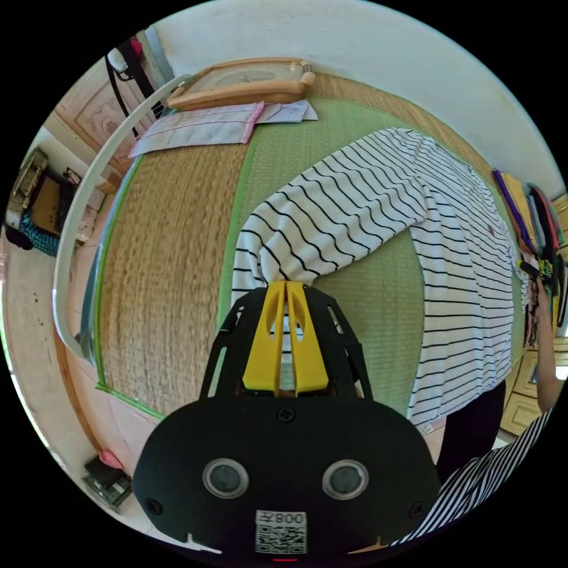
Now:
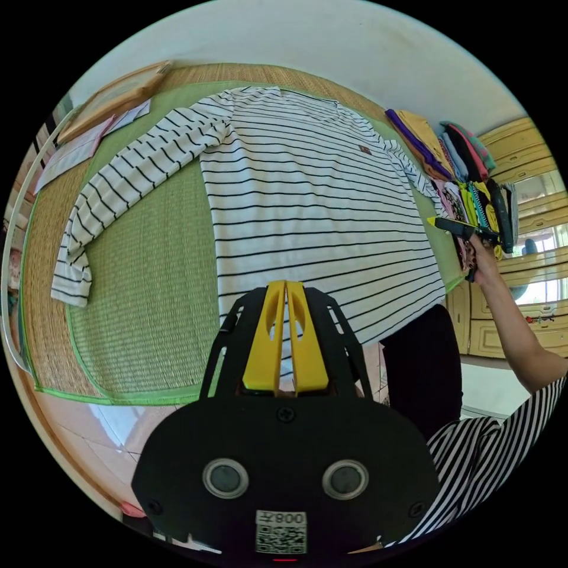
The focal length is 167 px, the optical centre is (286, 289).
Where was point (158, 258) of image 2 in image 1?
[374, 324]
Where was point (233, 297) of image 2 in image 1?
[418, 369]
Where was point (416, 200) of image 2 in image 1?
[512, 282]
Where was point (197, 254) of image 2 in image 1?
[405, 327]
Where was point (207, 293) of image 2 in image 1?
[404, 362]
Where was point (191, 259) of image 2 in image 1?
[400, 331]
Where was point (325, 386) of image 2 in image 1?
on the gripper
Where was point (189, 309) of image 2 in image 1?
[388, 374]
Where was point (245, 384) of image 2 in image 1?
on the gripper
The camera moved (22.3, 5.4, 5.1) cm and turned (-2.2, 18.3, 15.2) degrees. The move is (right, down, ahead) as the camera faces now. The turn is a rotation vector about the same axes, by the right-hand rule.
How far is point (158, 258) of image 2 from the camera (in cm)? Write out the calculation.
Same point in image 1: (374, 324)
Lens distortion: too large to triangulate
Depth by eye: about 17.9 cm
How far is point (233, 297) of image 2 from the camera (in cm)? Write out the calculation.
Same point in image 1: (418, 369)
Lens distortion: too large to triangulate
Depth by eye: about 20.2 cm
